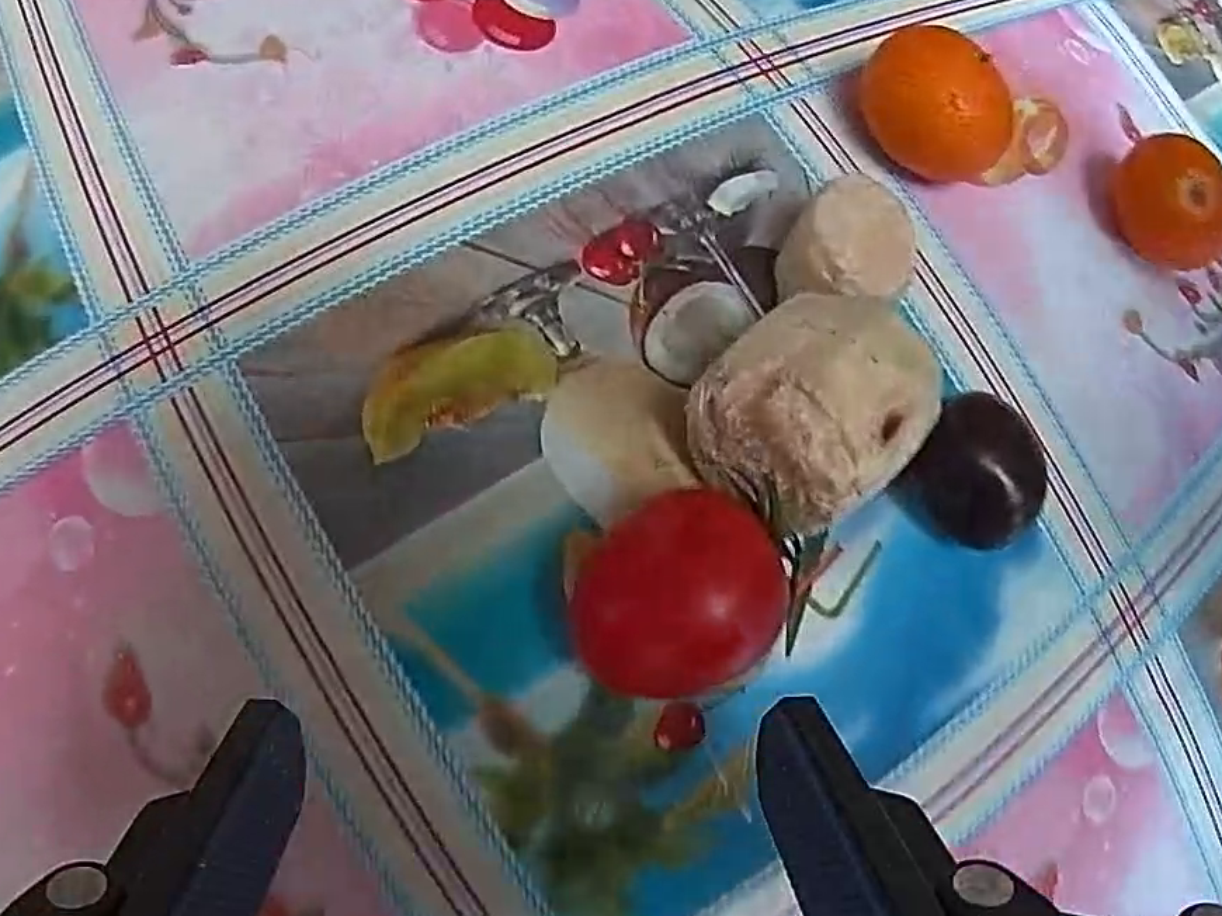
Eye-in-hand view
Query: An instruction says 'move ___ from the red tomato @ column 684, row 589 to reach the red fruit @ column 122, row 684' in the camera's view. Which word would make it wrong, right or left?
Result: Right
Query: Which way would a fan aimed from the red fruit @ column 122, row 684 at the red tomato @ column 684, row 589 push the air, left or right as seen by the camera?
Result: Right
